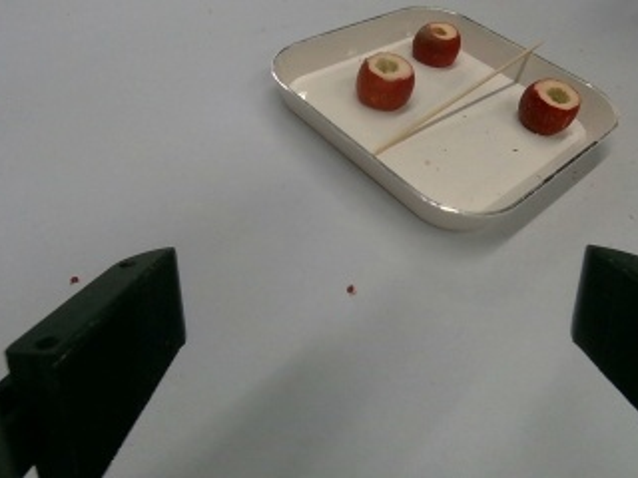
The depth of the thin wooden skewer seen at (451, 102) is 0.244m.
The distance from the camera to the surface at (188, 283) is 0.164m.
The surface at (633, 443) lies at roughly 0.138m from the camera.
In this image, the depth of the surface at (601, 152) is roughly 0.233m.
